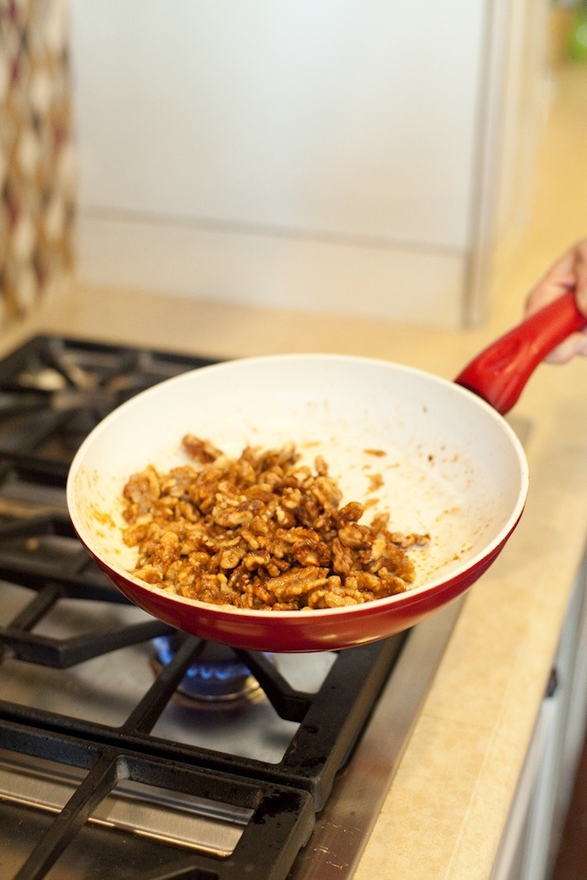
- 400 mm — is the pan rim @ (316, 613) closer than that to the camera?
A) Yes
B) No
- B) No
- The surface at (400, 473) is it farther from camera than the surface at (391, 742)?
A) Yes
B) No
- A) Yes
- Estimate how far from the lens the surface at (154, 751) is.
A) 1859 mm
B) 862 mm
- B) 862 mm
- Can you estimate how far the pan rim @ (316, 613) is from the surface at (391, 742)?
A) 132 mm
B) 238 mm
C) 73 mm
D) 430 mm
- A) 132 mm
